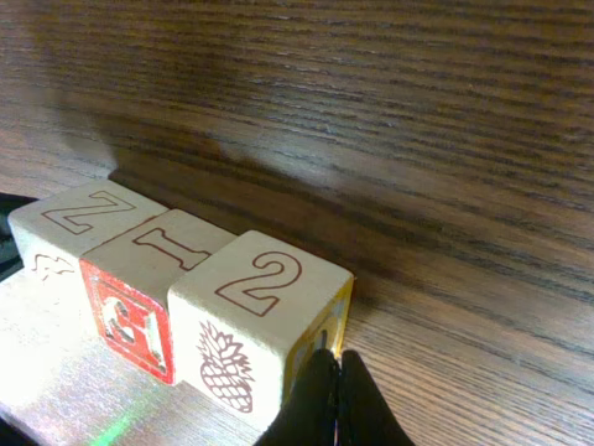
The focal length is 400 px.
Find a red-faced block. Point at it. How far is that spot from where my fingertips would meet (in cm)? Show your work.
Where the fingertips would meet: at (332, 369), depth ≈ 9.5 cm
Red-faced block: at (131, 268), depth ≈ 9.4 cm
Forward = object depth − fingertip depth = 9.4 − 9.5 = -0.1 cm
Right of the fingertips ≈ -4.7 cm
Down from the fingertips ≈ -2.4 cm
Distance = √(forward² + right² + down²) = √((-0.1)² + (-4.7)² + (-2.4)²) = 5.3 cm
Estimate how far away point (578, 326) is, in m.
0.076
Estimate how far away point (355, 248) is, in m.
0.094
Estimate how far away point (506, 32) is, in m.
0.062
